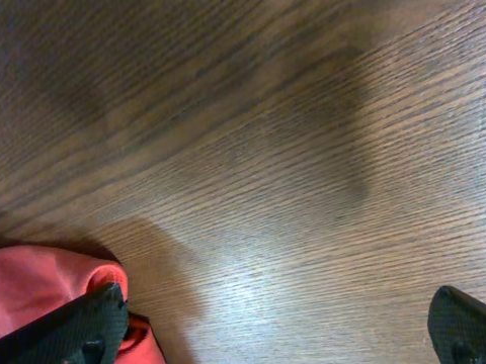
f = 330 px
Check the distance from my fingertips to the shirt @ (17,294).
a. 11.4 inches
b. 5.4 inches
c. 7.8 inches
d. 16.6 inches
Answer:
c.
